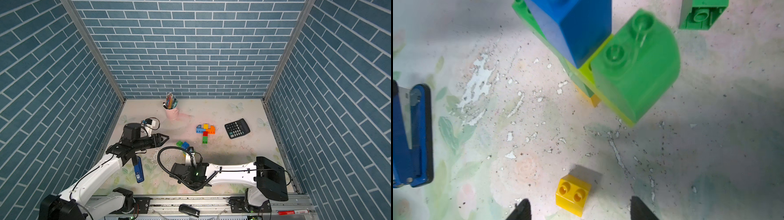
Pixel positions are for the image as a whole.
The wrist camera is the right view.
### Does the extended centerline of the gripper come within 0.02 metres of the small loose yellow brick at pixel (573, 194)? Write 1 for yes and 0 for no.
0

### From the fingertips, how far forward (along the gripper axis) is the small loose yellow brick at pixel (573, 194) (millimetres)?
40 millimetres.

